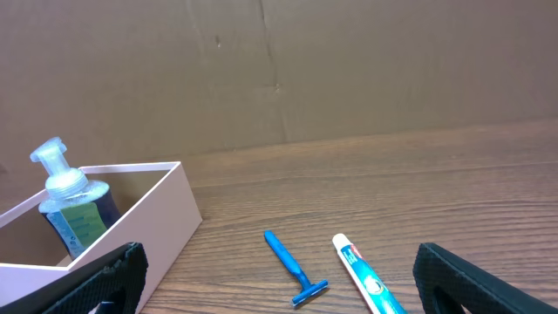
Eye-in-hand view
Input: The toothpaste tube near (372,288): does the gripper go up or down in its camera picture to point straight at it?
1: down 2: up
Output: 1: down
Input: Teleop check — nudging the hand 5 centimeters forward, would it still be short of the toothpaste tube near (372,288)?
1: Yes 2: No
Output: 1: Yes
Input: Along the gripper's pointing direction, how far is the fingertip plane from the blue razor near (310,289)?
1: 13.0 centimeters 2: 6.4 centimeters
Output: 1: 13.0 centimeters
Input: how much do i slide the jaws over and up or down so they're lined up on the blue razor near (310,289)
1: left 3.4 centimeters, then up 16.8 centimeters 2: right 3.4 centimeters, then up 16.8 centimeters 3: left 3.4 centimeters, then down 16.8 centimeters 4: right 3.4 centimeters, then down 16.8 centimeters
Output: 4: right 3.4 centimeters, then down 16.8 centimeters
